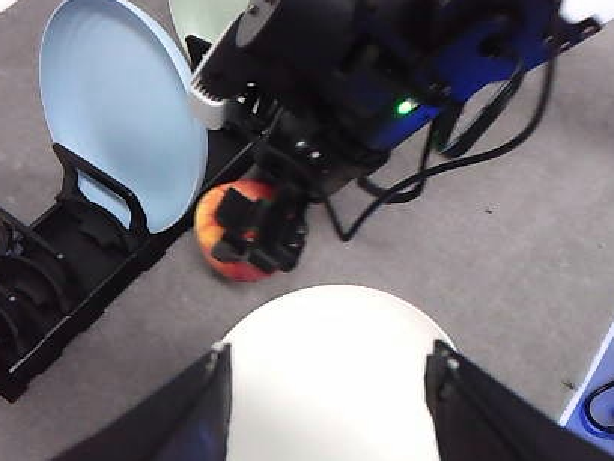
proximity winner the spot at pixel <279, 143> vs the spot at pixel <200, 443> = spot at pixel <200, 443>
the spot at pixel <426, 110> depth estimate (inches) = 14.0
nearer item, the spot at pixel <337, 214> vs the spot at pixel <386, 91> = spot at pixel <386, 91>
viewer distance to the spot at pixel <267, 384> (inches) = 20.1
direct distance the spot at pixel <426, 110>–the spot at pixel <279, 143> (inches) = 3.3
